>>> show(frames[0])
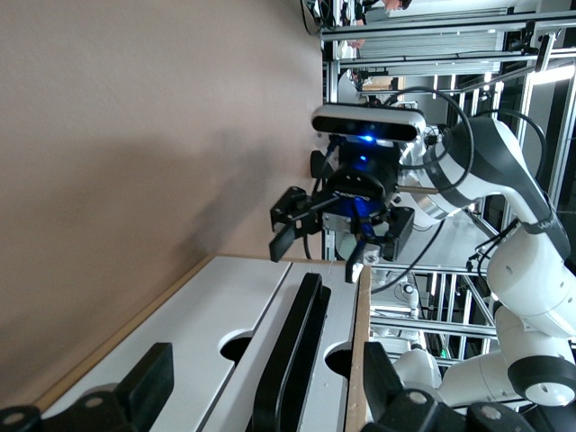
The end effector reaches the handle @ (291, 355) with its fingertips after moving 1.0 cm to the right, 3.8 cm down and 7.4 cm forward.
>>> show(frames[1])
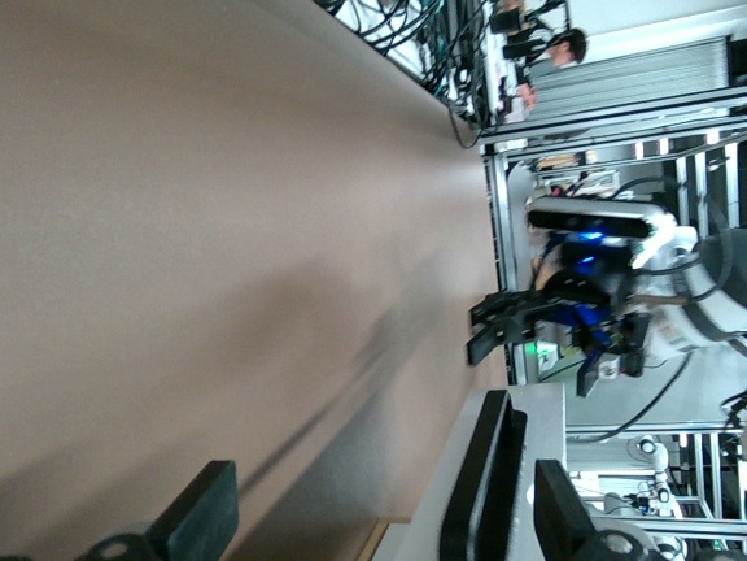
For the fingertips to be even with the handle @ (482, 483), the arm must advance 5.2 cm.
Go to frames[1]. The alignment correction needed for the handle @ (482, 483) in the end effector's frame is 3.8 cm to the right and 3.1 cm down.
